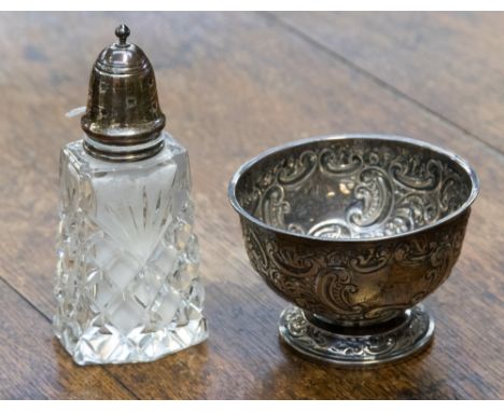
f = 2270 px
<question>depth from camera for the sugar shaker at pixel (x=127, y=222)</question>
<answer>1043 millimeters</answer>
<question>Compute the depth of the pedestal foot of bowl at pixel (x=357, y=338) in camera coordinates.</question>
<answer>1049 millimeters</answer>
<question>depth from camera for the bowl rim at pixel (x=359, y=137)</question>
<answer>1106 millimeters</answer>
